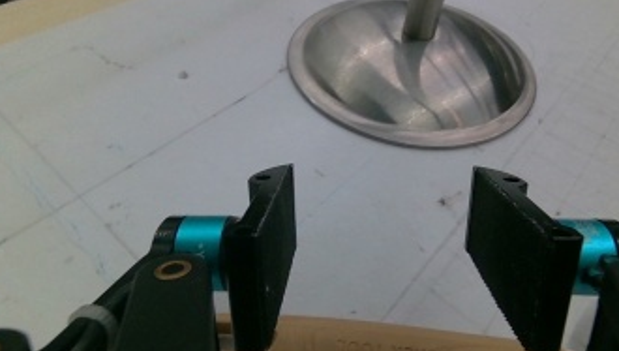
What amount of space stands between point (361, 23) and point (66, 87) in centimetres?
17.2

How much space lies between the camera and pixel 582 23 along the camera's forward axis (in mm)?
294

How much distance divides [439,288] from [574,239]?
0.094 metres

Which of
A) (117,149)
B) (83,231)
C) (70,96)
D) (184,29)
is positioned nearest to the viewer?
(83,231)

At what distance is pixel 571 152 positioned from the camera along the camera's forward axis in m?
0.203

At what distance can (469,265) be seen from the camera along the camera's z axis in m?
0.160

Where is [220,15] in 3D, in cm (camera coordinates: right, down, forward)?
(-5.9, -10.6, 27.7)

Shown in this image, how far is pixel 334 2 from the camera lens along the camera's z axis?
295 millimetres

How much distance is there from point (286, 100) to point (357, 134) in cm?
4.4

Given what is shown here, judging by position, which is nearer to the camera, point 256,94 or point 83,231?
point 83,231

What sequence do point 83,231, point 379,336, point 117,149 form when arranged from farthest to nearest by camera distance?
point 117,149 > point 83,231 > point 379,336

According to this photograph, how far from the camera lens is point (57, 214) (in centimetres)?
17.3

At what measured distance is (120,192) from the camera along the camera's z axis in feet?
0.593

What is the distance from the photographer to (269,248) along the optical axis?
0.081 metres

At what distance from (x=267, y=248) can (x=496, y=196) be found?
0.052 metres

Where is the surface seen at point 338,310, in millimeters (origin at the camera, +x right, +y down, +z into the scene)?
(11, 49, 148)

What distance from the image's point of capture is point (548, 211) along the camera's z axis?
17.8 centimetres

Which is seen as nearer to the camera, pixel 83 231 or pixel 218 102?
pixel 83 231

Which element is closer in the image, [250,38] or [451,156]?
[451,156]

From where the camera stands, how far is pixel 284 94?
226mm

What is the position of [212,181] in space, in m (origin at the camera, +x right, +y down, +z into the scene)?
(-0.043, 0.003, 0.186)

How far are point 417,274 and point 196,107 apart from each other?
5.46 inches

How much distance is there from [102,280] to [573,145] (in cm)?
23.0
